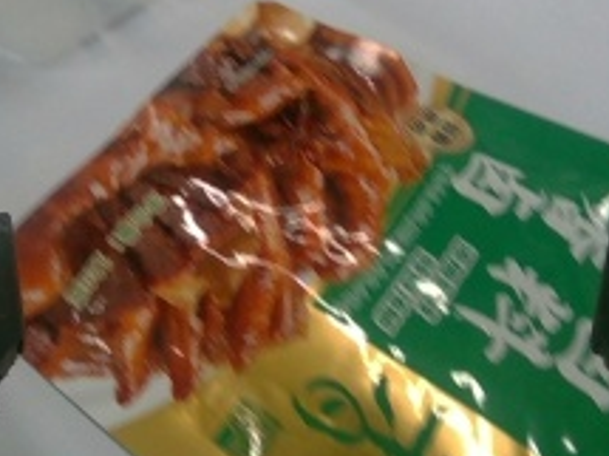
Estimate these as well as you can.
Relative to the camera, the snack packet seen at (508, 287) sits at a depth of 18 cm.
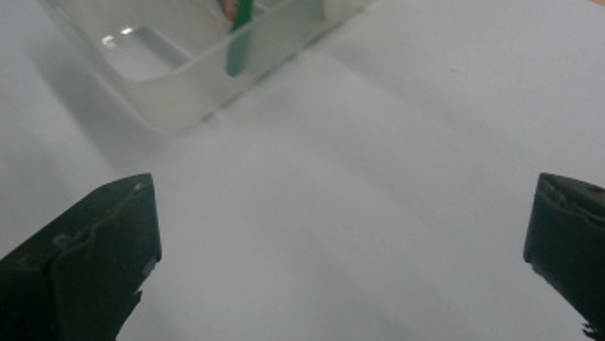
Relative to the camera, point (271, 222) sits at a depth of 20 cm.
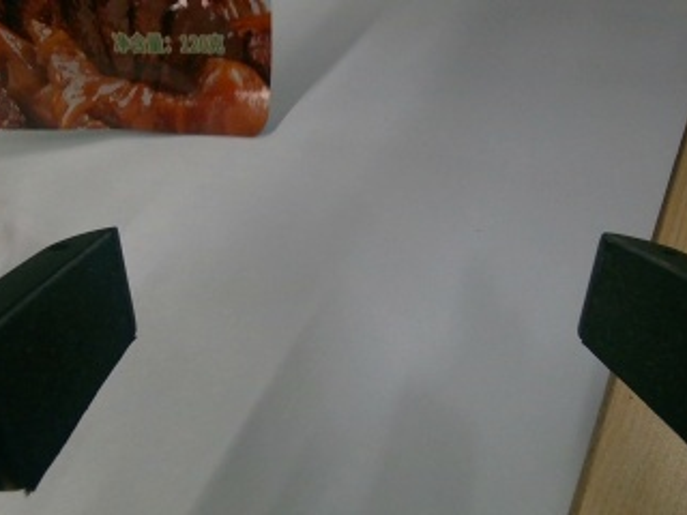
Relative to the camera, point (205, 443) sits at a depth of 13 cm.
